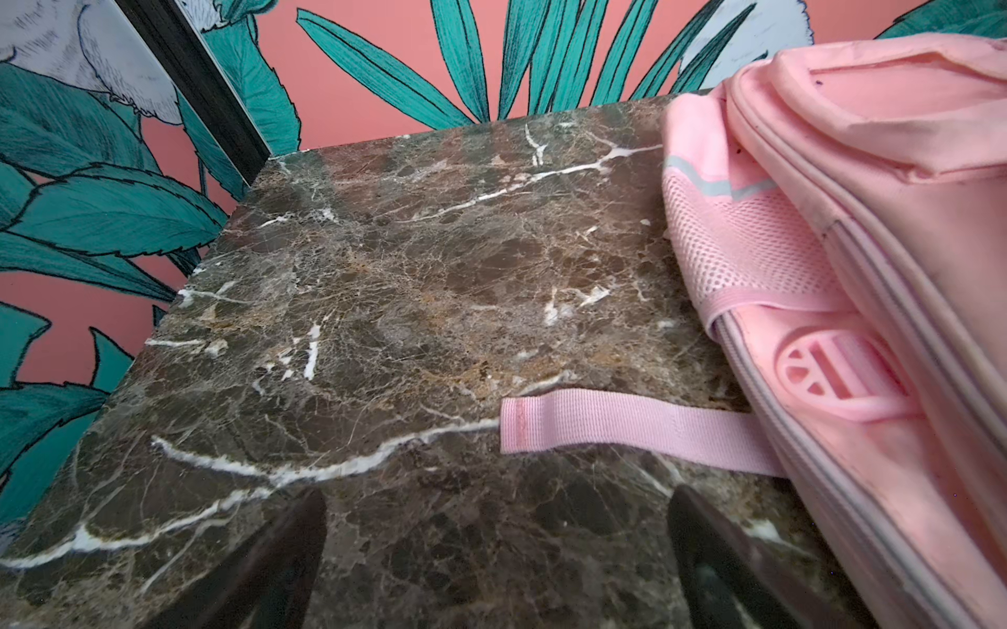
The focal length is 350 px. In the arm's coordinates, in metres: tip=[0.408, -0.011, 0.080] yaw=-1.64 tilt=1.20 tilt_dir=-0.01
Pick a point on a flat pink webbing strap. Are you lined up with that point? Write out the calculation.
Flat pink webbing strap: pixel (627, 430)
Going straight down, the gripper lands at: (515, 553)
Error right in the picture ≈ 0.055 m
Error up in the picture ≈ 0.044 m
Picture right, in the arm's axes = (cos(yaw), sin(yaw)) = (cos(-1.64), sin(-1.64)) = (-0.069, -0.998)
Picture up, in the arm's axes = (-sin(yaw), cos(yaw)) = (0.998, -0.069)
Move = error right × picture right + error up × picture up = 0.055 × (-0.069, -0.998) + 0.044 × (0.998, -0.069) = (0.040, -0.058) m
Goal = tip + move = (0.408, -0.011) + (0.040, -0.058) = (0.448, -0.069) m
Distance to move = √(0.040² + (-0.058)²) = 0.070 m
Lined up (within 0.02 m)? 0.070 ≥ 0.02, so no
